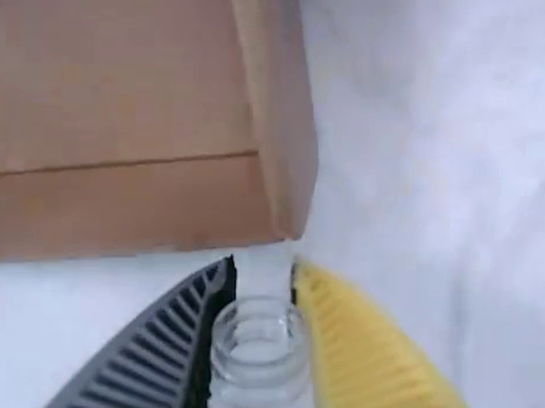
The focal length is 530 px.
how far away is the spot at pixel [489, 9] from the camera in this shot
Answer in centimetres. 13.5 centimetres.
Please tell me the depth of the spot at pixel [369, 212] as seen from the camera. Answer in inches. 6.5 inches.
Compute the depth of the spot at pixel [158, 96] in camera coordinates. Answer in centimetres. 15.4 centimetres.
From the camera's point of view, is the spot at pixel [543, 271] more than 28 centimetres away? No.
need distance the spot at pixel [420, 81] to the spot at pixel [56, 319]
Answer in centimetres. 15.6 centimetres.
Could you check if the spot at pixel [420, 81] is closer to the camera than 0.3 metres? Yes.
